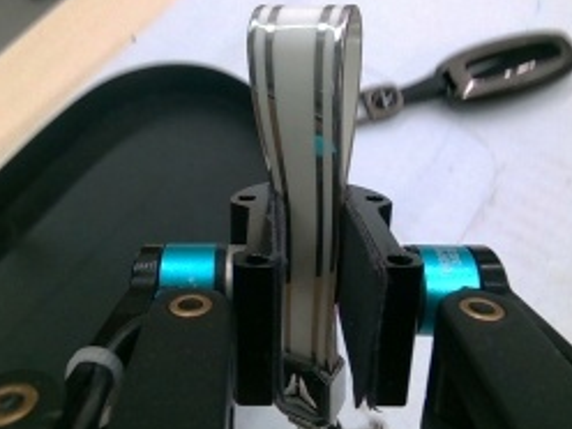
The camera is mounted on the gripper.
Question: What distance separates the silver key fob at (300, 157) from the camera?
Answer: 9.0 centimeters

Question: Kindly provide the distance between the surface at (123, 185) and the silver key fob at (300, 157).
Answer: 22.1 centimeters

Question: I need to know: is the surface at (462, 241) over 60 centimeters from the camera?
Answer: no

